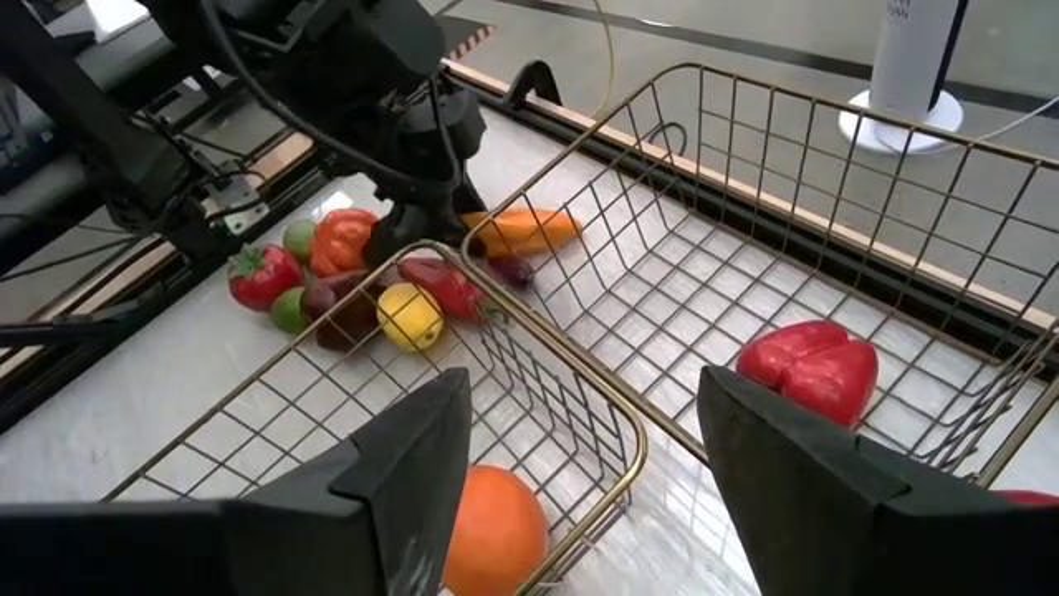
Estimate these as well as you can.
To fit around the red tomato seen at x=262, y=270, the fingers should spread 68 mm.
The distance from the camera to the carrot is 477 mm.
